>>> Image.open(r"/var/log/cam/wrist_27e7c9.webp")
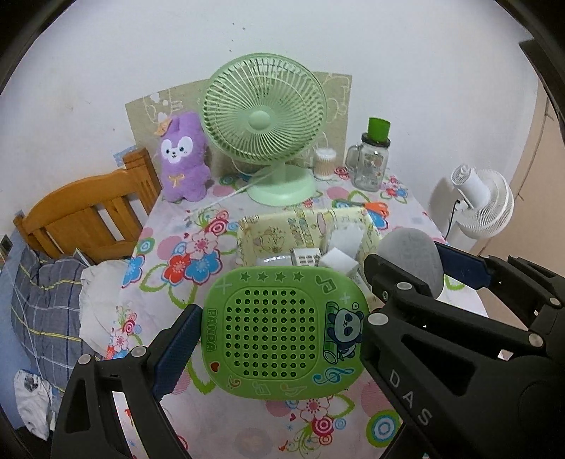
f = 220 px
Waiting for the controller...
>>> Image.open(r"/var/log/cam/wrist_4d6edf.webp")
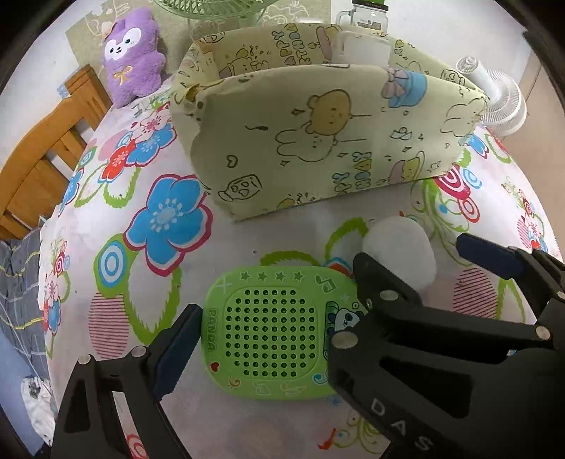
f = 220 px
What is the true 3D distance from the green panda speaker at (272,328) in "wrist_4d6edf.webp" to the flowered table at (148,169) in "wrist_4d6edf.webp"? Around 7.7 inches.
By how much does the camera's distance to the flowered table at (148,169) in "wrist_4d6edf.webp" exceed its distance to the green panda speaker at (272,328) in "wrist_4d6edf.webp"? Around 3.1 inches.
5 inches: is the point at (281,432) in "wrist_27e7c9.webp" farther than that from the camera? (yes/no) Yes.
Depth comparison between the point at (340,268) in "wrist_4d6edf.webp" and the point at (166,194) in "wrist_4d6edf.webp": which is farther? The point at (166,194) in "wrist_4d6edf.webp".
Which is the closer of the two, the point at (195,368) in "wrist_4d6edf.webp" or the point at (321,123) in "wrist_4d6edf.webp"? The point at (321,123) in "wrist_4d6edf.webp".
